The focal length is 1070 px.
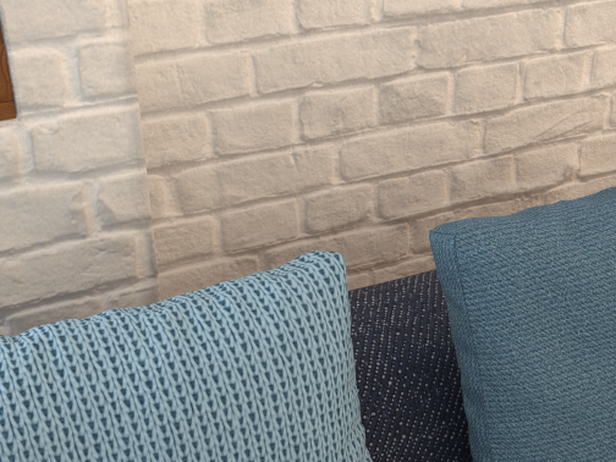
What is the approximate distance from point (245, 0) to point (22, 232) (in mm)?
443

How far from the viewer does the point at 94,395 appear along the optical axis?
934 millimetres

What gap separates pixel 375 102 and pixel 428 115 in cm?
10

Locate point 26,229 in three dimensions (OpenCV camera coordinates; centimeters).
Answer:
(-32, 0, 125)

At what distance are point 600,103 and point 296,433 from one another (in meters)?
1.03

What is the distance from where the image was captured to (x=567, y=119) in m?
1.79

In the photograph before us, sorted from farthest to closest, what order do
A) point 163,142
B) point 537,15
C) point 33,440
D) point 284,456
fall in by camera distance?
point 537,15 → point 163,142 → point 284,456 → point 33,440

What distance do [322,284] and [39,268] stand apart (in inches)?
15.6

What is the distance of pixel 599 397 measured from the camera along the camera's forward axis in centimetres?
115

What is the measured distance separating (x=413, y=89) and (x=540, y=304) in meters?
0.58

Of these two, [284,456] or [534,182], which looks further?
[534,182]

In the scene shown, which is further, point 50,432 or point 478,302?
point 478,302

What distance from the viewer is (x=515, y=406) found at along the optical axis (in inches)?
44.8

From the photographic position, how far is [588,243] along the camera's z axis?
1.15m

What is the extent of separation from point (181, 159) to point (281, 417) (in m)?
0.60

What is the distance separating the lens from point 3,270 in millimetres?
1254

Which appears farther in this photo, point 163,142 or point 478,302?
point 163,142

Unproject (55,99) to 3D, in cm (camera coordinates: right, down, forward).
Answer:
(-28, -14, 122)

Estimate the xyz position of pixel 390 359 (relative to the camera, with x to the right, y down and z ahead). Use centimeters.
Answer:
(10, 15, 123)

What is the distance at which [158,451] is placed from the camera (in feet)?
3.08

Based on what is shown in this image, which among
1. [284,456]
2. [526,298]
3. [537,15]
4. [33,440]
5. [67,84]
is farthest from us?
[537,15]

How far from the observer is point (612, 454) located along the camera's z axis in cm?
116

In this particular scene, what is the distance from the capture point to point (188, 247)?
155 centimetres
